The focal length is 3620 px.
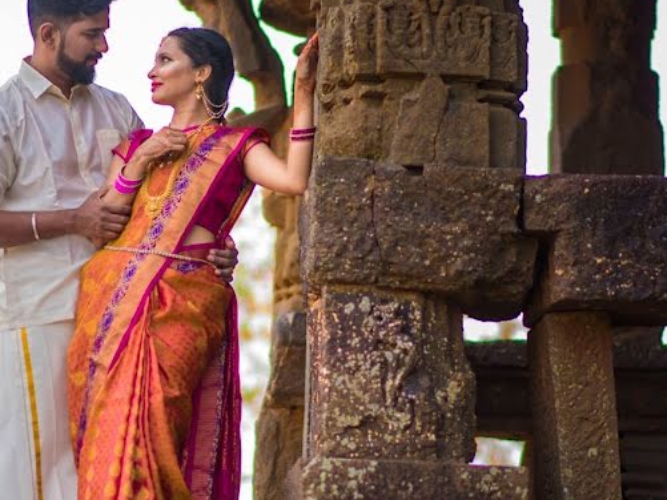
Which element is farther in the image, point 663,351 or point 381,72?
point 663,351

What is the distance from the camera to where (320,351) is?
10145 millimetres

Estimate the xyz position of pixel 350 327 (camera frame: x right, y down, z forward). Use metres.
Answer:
(0.05, 0.22, 10.14)

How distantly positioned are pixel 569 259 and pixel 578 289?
0.09 metres

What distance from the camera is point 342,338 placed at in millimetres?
10129

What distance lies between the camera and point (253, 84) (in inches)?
667

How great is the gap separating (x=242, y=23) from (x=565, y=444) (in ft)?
21.5

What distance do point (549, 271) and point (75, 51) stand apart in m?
2.27

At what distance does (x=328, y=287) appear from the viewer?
33.4ft

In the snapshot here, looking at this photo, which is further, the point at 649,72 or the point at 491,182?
the point at 649,72

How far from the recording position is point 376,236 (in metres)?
10.2

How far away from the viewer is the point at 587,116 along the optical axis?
17.6 m

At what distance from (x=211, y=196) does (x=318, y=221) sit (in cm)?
132

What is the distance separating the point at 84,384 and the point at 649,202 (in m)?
2.04

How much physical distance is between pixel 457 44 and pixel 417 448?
125 cm

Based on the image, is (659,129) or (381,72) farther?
(659,129)

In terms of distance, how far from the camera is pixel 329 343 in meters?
10.1

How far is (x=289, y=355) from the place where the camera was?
47.0 feet

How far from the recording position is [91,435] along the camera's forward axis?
11158 millimetres

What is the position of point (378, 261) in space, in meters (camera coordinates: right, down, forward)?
(0.13, 0.03, 10.15)

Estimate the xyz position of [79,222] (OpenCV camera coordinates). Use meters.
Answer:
(-0.82, -0.09, 11.62)
